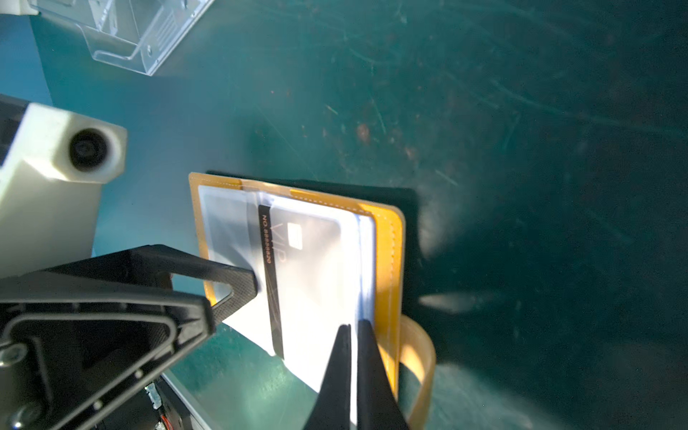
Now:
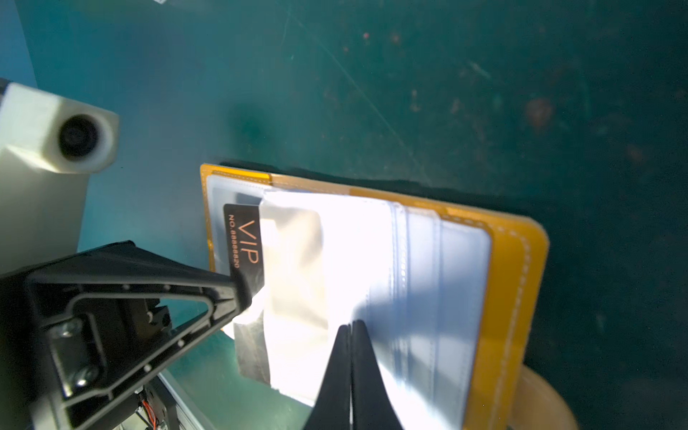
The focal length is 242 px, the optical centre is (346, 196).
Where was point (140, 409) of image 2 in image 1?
[159, 424]
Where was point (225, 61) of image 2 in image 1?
[195, 114]
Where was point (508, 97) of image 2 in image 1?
[348, 125]
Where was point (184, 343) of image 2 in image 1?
moved
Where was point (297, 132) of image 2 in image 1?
[244, 161]
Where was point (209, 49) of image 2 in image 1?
[184, 107]
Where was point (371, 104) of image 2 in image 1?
[282, 136]
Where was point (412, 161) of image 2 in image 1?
[310, 173]
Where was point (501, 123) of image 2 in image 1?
[348, 142]
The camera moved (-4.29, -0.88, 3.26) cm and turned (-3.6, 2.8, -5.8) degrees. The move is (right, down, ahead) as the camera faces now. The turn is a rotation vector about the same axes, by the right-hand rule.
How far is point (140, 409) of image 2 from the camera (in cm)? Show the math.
Match in image 1: (159, 424)
Lens distortion: small, but non-square pixels can throw off triangulation
Depth: about 33.5 cm
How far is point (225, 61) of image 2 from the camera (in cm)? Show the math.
Match in image 1: (195, 114)
Lens distortion: small, but non-square pixels can throw off triangulation
Depth: about 12.2 cm
